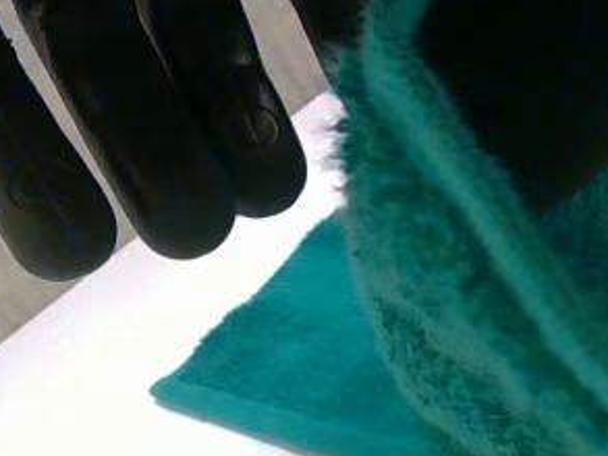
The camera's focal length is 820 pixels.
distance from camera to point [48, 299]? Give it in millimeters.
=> 695 mm.
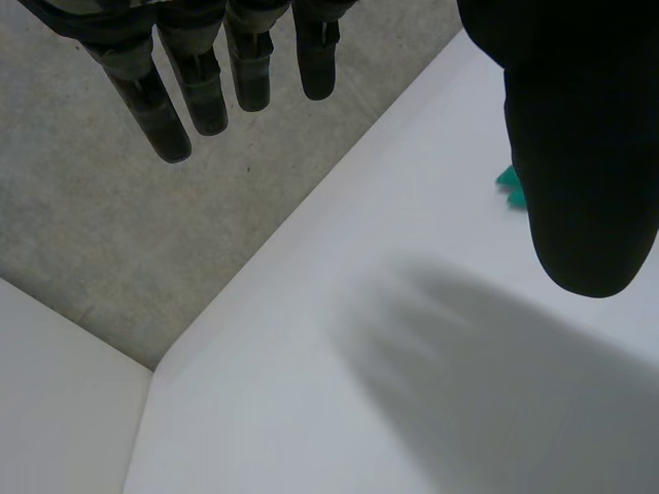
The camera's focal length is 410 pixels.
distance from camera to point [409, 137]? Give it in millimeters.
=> 520 mm.
